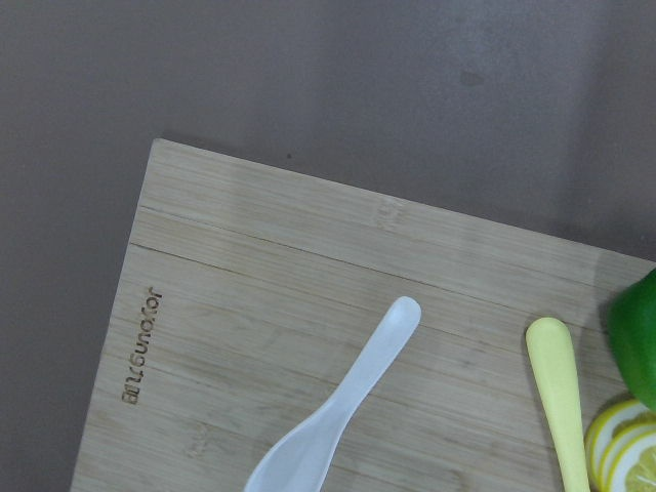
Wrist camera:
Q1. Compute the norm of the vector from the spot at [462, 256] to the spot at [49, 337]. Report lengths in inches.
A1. 10.1

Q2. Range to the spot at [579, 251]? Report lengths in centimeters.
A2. 24.5

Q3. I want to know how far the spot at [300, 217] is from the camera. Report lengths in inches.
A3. 10.3

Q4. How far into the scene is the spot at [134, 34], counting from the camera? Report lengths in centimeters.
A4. 29.0

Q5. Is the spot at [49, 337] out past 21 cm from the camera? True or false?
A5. True.

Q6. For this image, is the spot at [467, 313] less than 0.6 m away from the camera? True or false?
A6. True.

